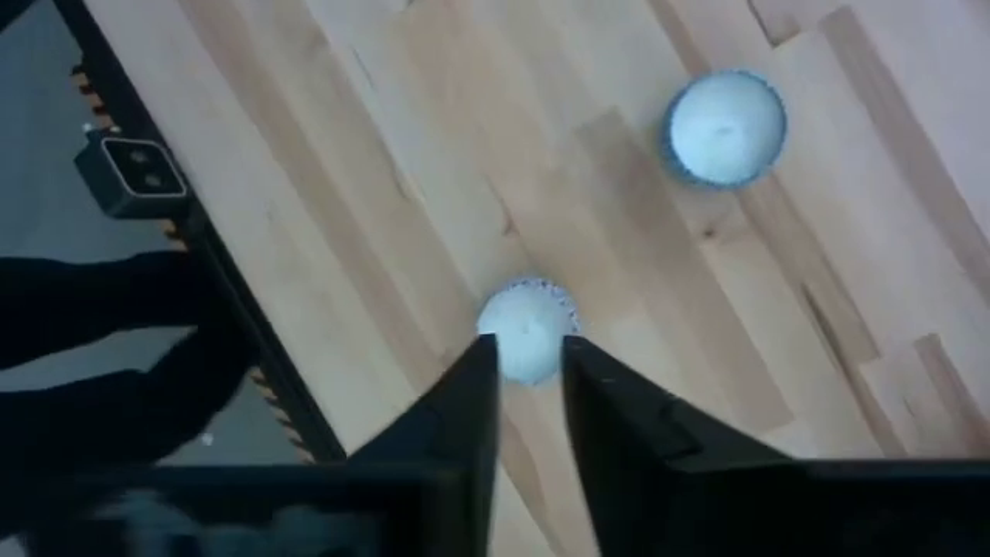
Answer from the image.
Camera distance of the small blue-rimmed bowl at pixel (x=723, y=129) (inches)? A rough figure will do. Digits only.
10

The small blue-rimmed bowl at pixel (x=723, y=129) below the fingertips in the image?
no

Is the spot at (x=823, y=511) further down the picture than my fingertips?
yes

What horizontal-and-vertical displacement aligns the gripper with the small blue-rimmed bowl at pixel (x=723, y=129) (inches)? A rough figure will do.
4 right, 1 up

